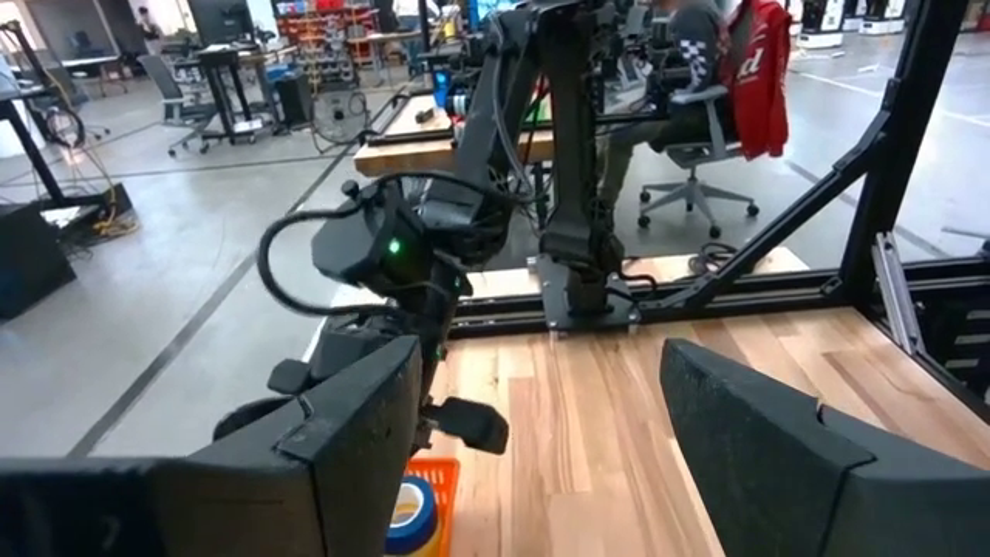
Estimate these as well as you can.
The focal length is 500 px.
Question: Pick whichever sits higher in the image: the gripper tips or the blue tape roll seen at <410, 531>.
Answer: The gripper tips

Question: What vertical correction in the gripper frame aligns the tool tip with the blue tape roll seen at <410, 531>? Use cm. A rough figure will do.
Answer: 26 cm down

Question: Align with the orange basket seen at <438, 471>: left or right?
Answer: Left

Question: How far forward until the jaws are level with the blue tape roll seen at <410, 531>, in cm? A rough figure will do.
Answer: 21 cm

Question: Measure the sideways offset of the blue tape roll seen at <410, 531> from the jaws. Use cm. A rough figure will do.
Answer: 8 cm to the left

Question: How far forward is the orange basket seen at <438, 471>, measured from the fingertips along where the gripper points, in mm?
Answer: 277 mm

